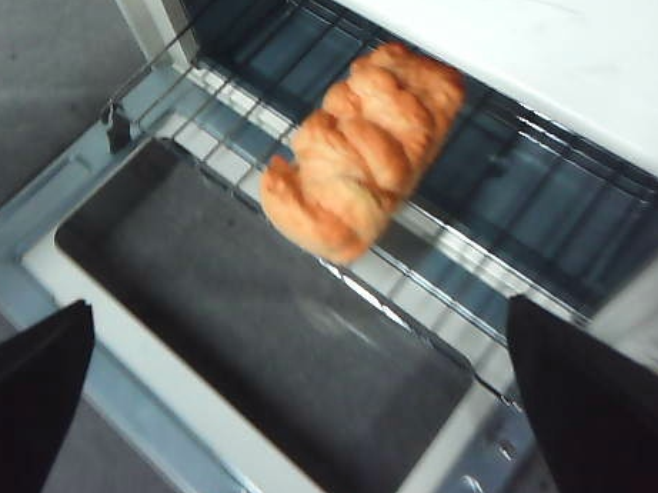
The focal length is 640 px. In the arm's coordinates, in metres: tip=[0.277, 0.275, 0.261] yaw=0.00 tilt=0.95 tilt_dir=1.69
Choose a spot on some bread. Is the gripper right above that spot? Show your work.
Bread: pixel (363, 150)
Going straight down, the gripper lands at: (369, 479)
Gap right in the picture: about 0.010 m
Gap up in the picture: about 0.107 m
Picture right, in the arm's axes = (cos(yaw), sin(yaw)) = (cos(0.00), sin(0.00)) = (1.000, 0.000)
Picture up, in the arm's axes = (-sin(yaw), cos(yaw)) = (0.000, 1.000)
Move = gap right * picture right + gap up * picture up = 0.010 * (1.000, 0.000) + 0.107 * (0.000, 1.000) = (0.010, 0.107) m
New position = tip + move = (0.277, 0.275) + (0.010, 0.107) = (0.287, 0.382) m
Distance to move = sqrt(0.010^2 + 0.107^2) = 0.107 m
Lined up (within 0.02 m)? 0.107 >= 0.02, so no
